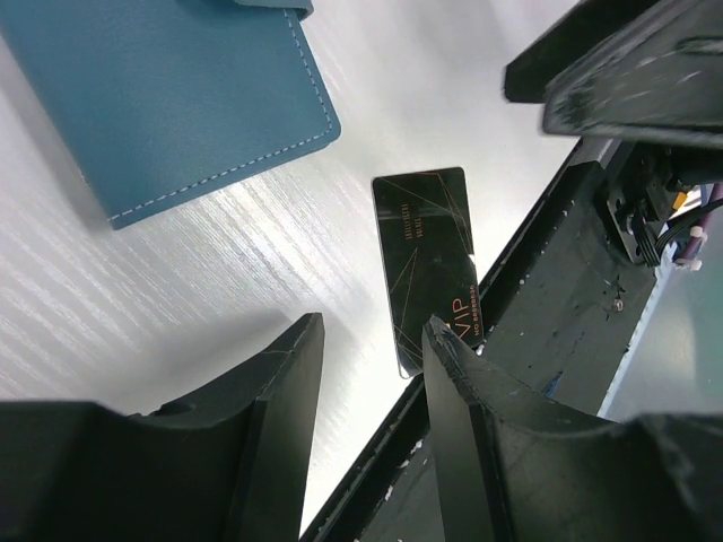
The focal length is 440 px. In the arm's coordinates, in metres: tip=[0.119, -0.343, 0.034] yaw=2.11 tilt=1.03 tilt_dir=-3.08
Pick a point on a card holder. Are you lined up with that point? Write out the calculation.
Card holder: at (174, 101)
Where the gripper would land if lowered straight down: (335, 322)
Error right in the image ≈ -0.062 m
Error up in the image ≈ 0.064 m
Image right, in the arm's axes = (cos(yaw), sin(yaw)) = (cos(2.11), sin(2.11)) = (-0.513, 0.858)
Image up, in the arm's axes = (-sin(yaw), cos(yaw)) = (-0.858, -0.513)
Move = error right × image right + error up × image up = -0.062 × (-0.513, 0.858) + 0.064 × (-0.858, -0.513) = (-0.023, -0.086) m
Target = tip + move = (0.119, -0.343) + (-0.023, -0.086) = (0.096, -0.429) m
Length of the move = √((-0.023)² + (-0.086)²) = 0.089 m
Lined up (within 0.02 m)? 0.089 ≥ 0.02, so no
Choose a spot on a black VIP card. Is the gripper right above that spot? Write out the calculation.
Black VIP card: at (423, 208)
Where the gripper would land if lowered straight down: (335, 322)
Error right in the image ≈ 0.043 m
Error up in the image ≈ 0.047 m
Image right, in the arm's axes = (cos(yaw), sin(yaw)) = (cos(2.11), sin(2.11)) = (-0.513, 0.858)
Image up, in the arm's axes = (-sin(yaw), cos(yaw)) = (-0.858, -0.513)
Move = error right × image right + error up × image up = 0.043 × (-0.513, 0.858) + 0.047 × (-0.858, -0.513) = (-0.062, 0.013) m
Target = tip + move = (0.119, -0.343) + (-0.062, 0.013) = (0.057, -0.330) m
Length of the move = √((-0.062)² + 0.013²) = 0.063 m
Lined up (within 0.02 m)? 0.063 ≥ 0.02, so no
